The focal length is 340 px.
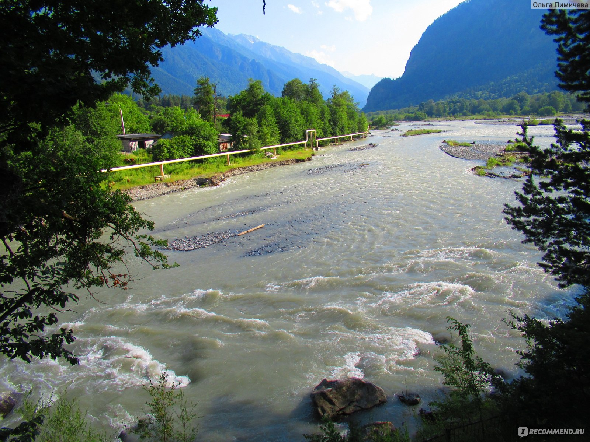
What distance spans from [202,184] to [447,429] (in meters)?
27.3

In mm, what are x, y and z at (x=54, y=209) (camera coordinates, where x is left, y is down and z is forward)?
(2899, -145, 4086)

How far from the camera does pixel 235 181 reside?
101ft

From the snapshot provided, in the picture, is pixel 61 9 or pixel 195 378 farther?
pixel 195 378

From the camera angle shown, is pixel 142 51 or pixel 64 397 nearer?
pixel 142 51

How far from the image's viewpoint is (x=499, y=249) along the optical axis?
43.2ft

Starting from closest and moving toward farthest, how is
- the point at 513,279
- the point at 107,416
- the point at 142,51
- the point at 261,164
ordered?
the point at 142,51 → the point at 107,416 → the point at 513,279 → the point at 261,164

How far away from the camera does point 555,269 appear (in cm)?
490

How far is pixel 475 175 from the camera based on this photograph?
27766 mm

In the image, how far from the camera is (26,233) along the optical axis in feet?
14.5

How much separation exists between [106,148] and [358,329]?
87.2ft

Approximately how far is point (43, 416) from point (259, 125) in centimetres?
4478

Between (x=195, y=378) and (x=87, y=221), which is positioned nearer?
(x=87, y=221)

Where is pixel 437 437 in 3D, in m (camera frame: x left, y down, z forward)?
(-1.83, 2.77, 4.33)

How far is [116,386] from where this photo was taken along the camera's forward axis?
7.22 metres

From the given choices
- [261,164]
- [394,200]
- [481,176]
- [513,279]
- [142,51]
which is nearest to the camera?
[142,51]

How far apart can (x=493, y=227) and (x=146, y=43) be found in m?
15.8

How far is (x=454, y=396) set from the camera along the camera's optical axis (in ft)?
17.6

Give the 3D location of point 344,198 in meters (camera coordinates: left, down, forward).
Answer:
(-3.38, -1.56, 23.23)

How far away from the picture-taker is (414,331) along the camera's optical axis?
8.35 metres

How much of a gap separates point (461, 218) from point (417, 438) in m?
14.5

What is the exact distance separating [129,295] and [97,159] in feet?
24.0

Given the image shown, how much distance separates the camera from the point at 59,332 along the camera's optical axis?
380 inches
